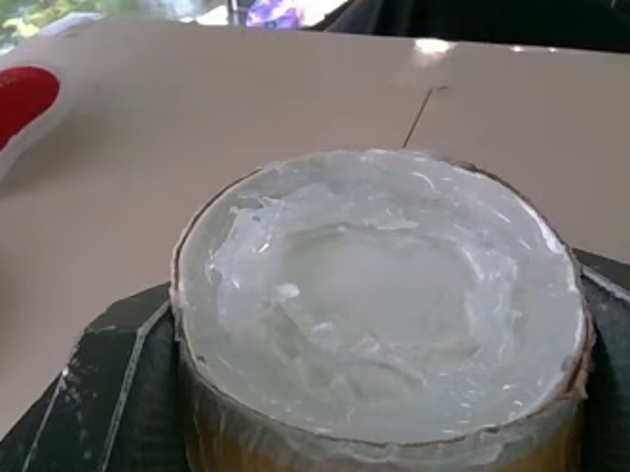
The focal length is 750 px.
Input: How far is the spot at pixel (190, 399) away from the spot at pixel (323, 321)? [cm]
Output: Around 1.8 cm.
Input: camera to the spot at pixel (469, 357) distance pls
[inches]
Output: 3.2 in from the camera.
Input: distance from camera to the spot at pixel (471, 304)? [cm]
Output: Around 8.9 cm.
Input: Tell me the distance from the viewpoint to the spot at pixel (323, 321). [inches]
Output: It's roughly 3.5 in from the lens.
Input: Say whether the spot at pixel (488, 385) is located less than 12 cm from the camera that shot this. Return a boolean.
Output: true
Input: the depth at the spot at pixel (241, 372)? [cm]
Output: Estimated at 8.0 cm.
